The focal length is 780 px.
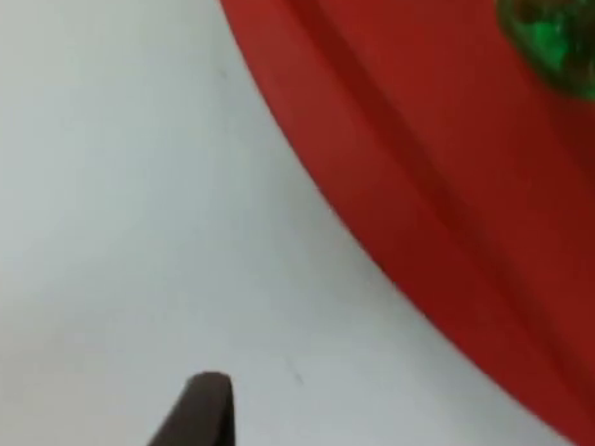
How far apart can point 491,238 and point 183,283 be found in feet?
0.319

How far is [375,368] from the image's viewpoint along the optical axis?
0.245 m

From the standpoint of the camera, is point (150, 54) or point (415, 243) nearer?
point (415, 243)

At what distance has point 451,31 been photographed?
248 mm

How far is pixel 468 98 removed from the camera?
0.806 feet

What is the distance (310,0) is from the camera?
0.251 meters

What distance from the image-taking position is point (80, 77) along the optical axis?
10.21 inches

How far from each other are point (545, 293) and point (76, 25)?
174mm

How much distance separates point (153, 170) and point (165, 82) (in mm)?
29

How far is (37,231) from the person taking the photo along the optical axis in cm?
25.6

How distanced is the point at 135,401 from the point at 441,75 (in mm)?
141

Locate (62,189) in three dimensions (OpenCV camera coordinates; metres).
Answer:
(-0.078, -0.011, 0.257)

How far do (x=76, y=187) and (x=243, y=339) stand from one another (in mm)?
75

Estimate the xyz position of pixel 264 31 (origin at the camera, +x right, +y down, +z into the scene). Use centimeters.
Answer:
(-1.0, -6.0, 24.3)

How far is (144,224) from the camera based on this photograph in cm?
25.4

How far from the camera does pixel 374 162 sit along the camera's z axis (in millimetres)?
241

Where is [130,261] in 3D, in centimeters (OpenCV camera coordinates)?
(-5.4, 1.3, 25.3)

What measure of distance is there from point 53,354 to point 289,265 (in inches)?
3.23

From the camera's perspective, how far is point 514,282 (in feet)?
0.785
